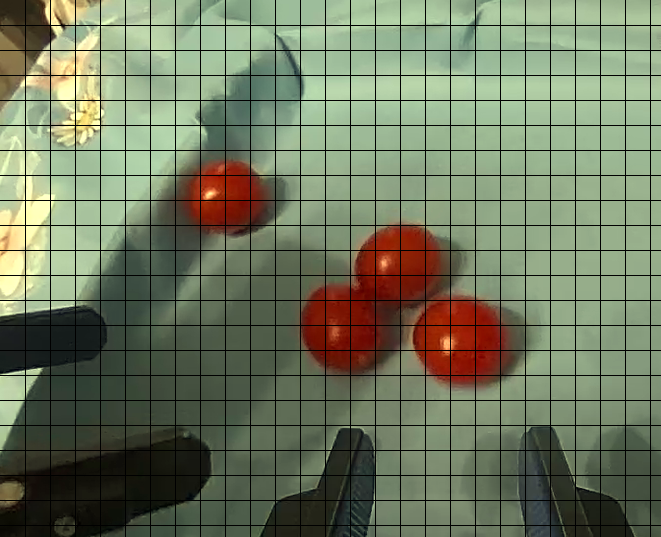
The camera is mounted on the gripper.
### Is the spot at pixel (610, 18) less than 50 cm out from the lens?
Yes.

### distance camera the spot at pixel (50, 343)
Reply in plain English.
It's about 18.8 cm away.

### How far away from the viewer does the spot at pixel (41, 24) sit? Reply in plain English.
About 121.5 cm.

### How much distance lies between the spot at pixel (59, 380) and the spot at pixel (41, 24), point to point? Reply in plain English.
130.7 cm

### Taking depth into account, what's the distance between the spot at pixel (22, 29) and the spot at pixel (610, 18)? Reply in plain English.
They're about 136.1 cm apart.

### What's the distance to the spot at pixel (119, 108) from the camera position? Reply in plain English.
Maybe 34.8 cm.

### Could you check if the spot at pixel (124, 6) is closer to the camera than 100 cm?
Yes.

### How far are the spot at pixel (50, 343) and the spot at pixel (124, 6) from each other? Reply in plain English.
My estimate is 42.8 cm.

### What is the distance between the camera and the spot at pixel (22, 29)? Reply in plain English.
That's 119.2 cm.

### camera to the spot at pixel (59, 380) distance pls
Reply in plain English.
It's 21.1 cm away.

